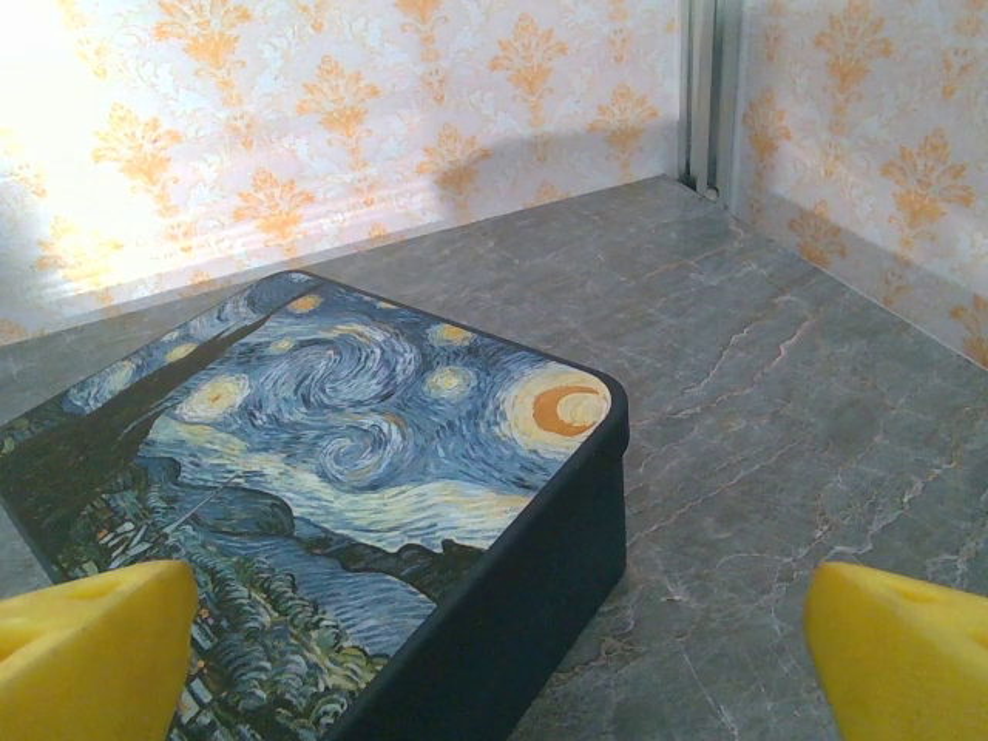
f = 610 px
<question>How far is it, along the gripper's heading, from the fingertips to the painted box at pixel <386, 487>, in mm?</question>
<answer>Roughly 52 mm.</answer>
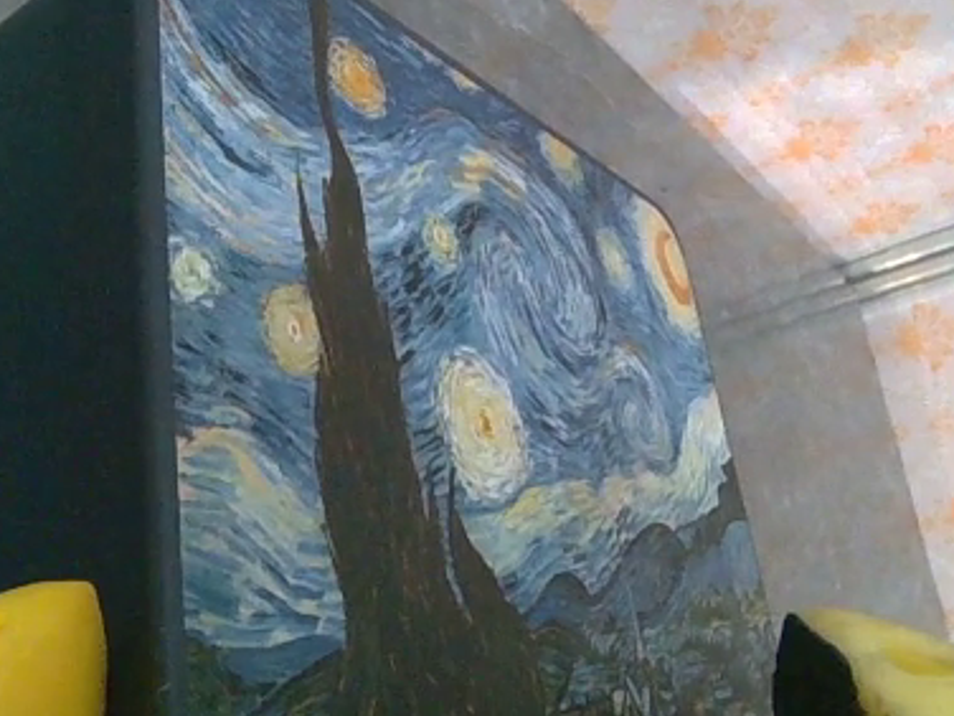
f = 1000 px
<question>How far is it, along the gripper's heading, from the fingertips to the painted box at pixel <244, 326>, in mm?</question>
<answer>Roughly 33 mm.</answer>
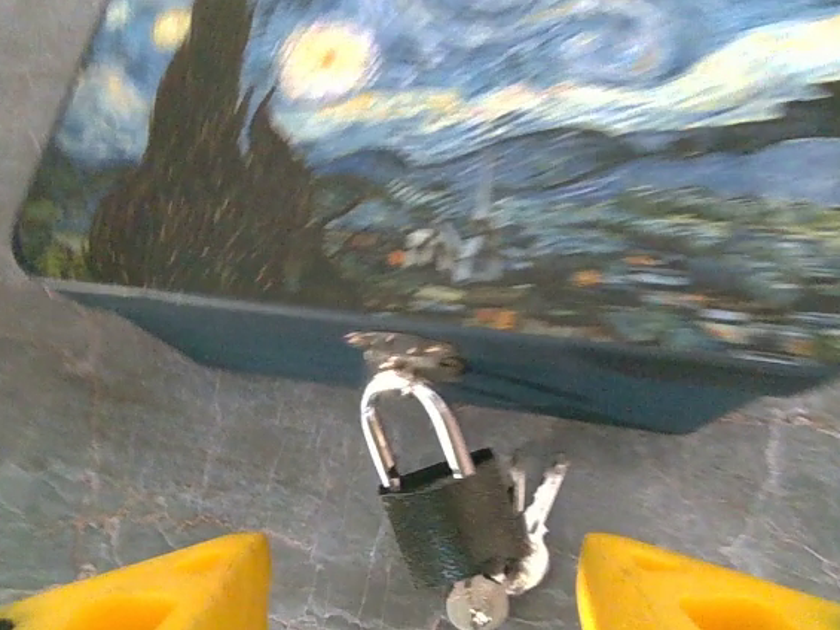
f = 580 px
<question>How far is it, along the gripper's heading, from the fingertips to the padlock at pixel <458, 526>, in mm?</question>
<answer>Roughly 42 mm.</answer>
